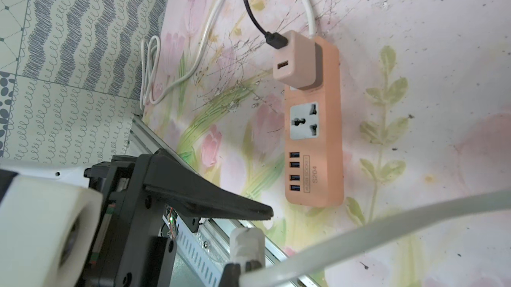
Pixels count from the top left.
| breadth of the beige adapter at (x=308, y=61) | 5.6cm |
